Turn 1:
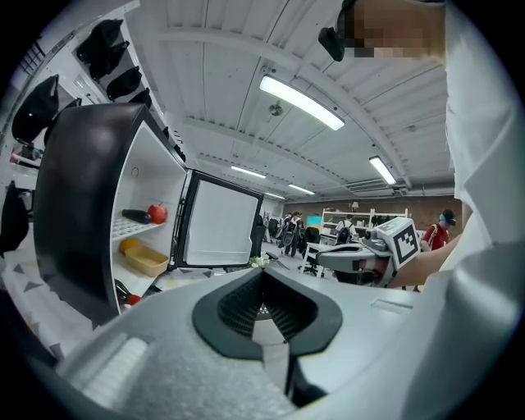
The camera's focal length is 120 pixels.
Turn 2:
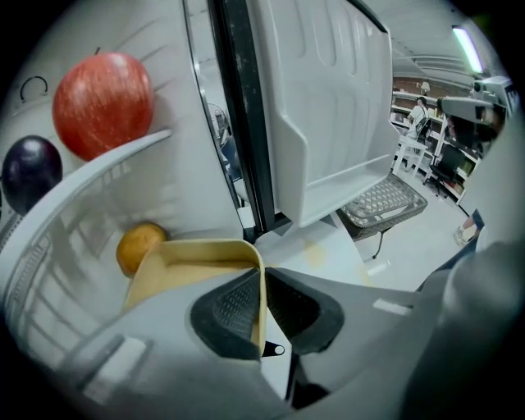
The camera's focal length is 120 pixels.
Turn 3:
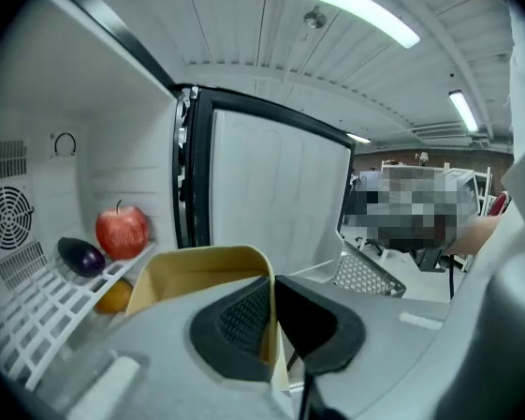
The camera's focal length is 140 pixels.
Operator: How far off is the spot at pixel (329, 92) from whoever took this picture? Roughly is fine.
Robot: 1967 mm
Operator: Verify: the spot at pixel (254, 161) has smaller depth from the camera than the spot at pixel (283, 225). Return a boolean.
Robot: true
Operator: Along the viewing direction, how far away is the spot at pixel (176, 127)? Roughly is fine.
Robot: 184 mm
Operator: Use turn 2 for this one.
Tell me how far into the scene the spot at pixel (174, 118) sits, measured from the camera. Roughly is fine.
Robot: 91 mm
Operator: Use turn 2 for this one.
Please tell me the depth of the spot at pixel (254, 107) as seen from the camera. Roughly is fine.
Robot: 99 mm
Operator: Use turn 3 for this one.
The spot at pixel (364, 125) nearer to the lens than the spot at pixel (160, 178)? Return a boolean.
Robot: false
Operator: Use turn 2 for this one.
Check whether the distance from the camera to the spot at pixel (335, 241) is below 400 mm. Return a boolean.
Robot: true
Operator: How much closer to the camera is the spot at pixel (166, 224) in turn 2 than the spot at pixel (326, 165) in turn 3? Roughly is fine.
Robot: 137 mm
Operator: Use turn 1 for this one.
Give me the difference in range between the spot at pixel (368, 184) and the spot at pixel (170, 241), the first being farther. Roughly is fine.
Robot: 2694 mm
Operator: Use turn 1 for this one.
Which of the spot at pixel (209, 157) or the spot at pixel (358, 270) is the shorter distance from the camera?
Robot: the spot at pixel (358, 270)
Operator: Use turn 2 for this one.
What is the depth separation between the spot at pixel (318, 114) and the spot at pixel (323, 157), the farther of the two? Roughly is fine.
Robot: 52 mm
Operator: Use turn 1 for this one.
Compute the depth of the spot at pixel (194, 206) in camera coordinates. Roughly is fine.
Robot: 514 mm
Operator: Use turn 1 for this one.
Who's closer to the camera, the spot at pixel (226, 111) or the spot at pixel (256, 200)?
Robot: the spot at pixel (256, 200)
